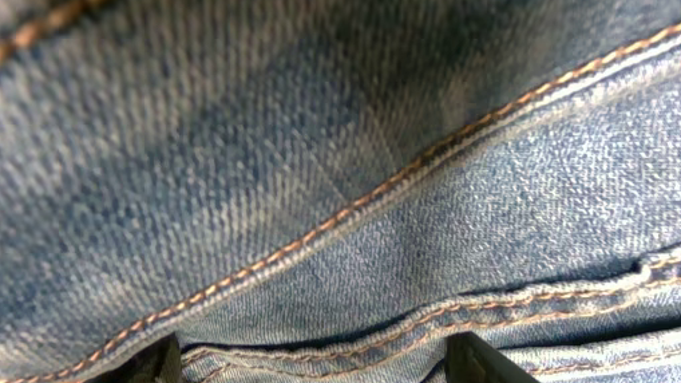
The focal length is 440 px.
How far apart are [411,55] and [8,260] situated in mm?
67

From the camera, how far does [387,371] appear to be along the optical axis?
10.9 cm

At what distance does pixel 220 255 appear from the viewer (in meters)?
0.073

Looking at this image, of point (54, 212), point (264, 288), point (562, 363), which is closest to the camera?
point (54, 212)

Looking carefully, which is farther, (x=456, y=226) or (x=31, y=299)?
(x=456, y=226)

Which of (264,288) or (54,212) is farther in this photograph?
(264,288)

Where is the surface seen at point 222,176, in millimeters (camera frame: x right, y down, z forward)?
(-18, -2, 65)

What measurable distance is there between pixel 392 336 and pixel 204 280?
0.047 m

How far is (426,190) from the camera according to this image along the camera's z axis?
8.3cm

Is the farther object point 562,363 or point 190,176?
point 562,363

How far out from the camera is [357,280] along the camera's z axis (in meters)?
0.092

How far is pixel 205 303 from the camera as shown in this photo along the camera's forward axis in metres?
0.077

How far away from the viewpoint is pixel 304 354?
10.1 cm

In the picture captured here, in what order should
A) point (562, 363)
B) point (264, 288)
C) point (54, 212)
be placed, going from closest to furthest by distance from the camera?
1. point (54, 212)
2. point (264, 288)
3. point (562, 363)

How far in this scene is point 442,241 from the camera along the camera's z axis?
8.9 centimetres

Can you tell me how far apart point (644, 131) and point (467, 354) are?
0.051 meters

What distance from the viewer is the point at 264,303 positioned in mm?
87

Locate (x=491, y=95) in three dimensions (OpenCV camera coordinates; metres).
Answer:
(0.025, -0.016, 0.072)

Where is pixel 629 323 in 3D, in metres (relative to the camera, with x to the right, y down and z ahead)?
(0.073, 0.034, 0.113)

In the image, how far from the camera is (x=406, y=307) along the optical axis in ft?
0.320

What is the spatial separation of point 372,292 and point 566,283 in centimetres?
4.3

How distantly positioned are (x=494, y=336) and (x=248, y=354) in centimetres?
5.8
